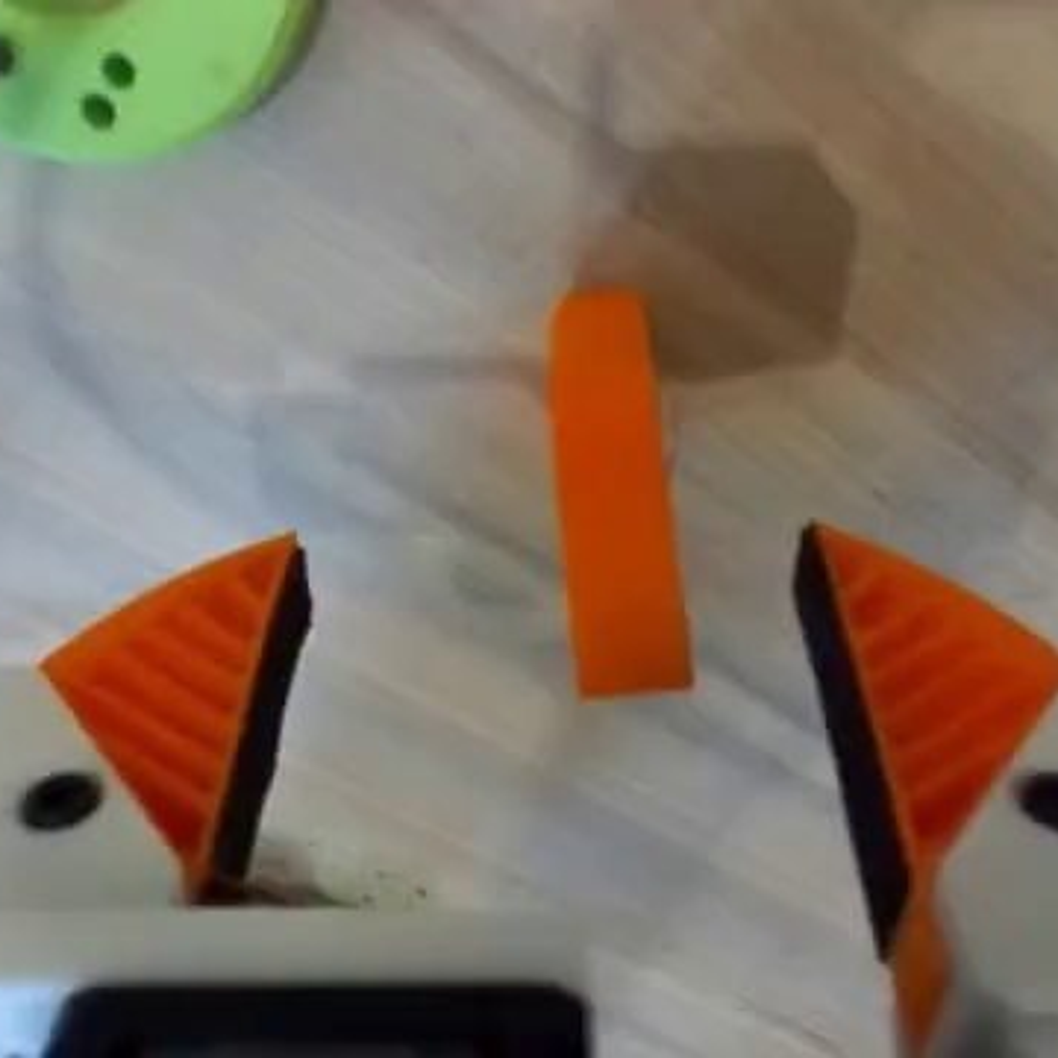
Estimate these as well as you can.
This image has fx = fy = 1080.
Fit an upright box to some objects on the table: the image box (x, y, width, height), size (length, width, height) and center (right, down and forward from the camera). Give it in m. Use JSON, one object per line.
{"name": "orange rectangular block", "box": [547, 291, 147, 406], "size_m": [0.039, 0.019, 0.088], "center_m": [0.015, -0.014, 0.205]}

